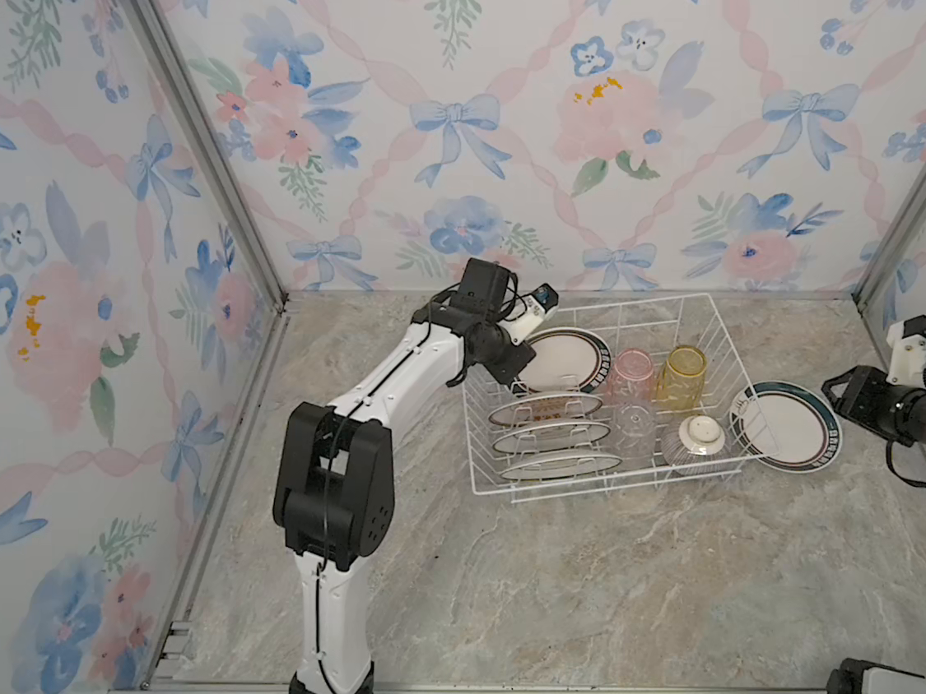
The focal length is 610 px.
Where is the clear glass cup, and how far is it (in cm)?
(500, 533), 92.1 cm
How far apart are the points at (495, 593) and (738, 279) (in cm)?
78.2
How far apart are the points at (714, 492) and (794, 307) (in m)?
0.46
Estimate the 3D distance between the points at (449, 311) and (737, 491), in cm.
55.1
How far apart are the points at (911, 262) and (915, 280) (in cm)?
3.6
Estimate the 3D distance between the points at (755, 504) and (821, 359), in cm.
34.6
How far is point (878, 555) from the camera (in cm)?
90.0
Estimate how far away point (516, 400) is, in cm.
88.0
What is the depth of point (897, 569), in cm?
88.8
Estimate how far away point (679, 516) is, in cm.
94.0
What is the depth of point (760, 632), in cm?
83.4
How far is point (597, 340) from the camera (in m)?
0.96
